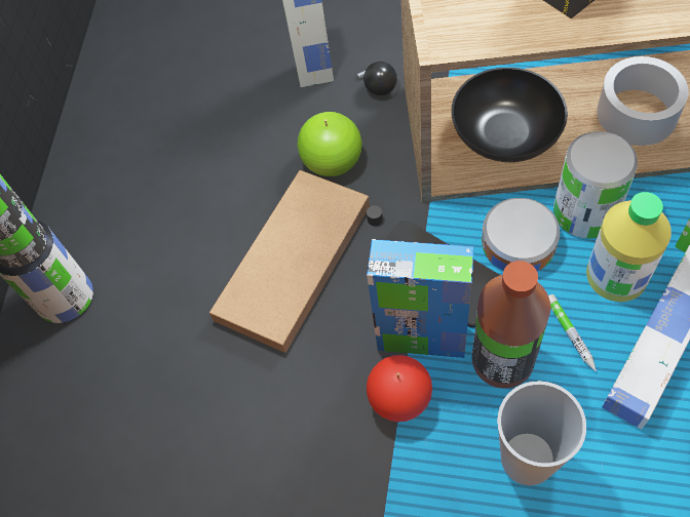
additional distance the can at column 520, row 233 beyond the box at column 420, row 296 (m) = 0.142
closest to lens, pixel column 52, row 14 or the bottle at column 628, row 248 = bottle at column 628, row 248
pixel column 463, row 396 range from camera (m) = 0.846
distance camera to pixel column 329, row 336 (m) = 0.894
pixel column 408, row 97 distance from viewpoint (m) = 1.002
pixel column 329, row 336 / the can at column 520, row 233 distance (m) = 0.239
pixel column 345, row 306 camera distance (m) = 0.910
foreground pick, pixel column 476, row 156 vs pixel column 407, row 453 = pixel column 407, row 453
